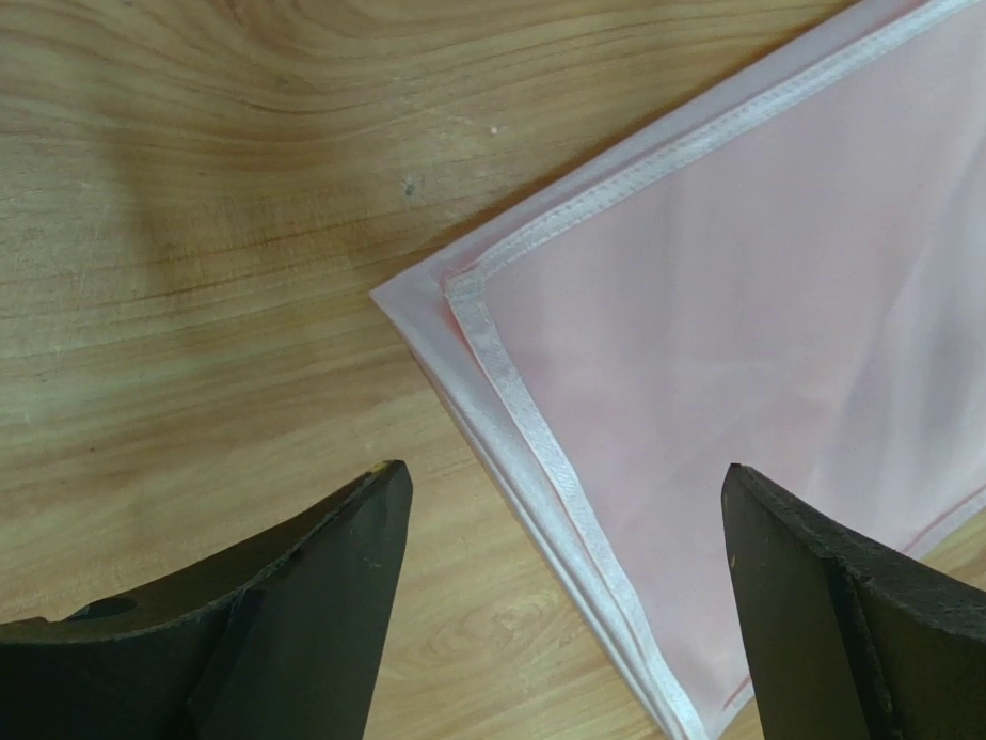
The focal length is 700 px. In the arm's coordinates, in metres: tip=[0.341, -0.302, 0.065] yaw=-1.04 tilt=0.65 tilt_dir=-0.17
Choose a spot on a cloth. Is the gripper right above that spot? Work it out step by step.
Cloth: pixel (760, 300)
Going straight down, the gripper lands at: (480, 388)
Error right in the image: about 0.097 m
Error up in the image: about 0.015 m
Image right, in the arm's axes = (cos(yaw), sin(yaw)) = (cos(-1.04), sin(-1.04)) = (0.506, -0.862)
Image up, in the arm's axes = (-sin(yaw), cos(yaw)) = (0.862, 0.506)
Move = error right * image right + error up * image up = 0.097 * (0.506, -0.862) + 0.015 * (0.862, 0.506) = (0.062, -0.076) m
Goal = tip + move = (0.341, -0.302) + (0.062, -0.076) = (0.403, -0.378) m
Length of the move = sqrt(0.062^2 + (-0.076)^2) = 0.098 m
Lined up (within 0.02 m)? 0.098 >= 0.02, so no
